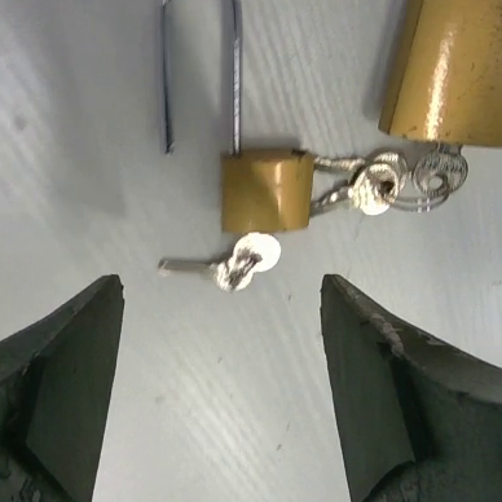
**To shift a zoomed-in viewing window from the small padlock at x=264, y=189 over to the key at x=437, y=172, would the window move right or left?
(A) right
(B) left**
A

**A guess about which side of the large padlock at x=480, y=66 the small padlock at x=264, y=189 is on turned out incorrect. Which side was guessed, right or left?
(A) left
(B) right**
B

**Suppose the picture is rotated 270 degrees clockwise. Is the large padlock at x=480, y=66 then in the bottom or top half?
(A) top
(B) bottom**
A

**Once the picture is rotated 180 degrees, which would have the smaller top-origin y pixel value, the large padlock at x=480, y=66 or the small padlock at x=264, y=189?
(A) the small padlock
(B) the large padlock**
A

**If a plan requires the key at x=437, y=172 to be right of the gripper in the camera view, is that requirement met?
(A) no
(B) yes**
B

